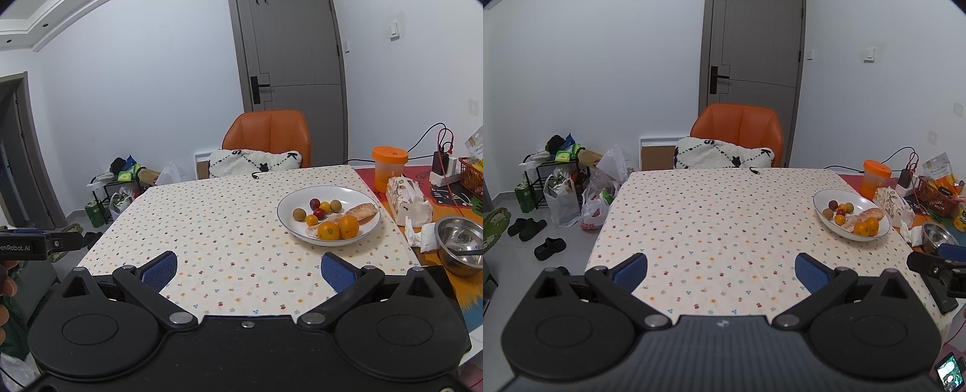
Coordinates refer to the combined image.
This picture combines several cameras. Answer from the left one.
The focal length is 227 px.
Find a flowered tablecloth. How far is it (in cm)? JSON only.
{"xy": [226, 217], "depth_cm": 49.3}
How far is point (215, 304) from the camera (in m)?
0.287
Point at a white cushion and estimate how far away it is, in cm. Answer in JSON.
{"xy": [254, 163], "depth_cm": 101.2}
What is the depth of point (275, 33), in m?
1.388
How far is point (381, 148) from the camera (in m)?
0.494
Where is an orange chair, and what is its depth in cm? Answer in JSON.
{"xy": [269, 136], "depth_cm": 108.8}
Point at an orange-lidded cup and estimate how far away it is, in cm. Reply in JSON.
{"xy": [389, 168], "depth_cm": 45.7}
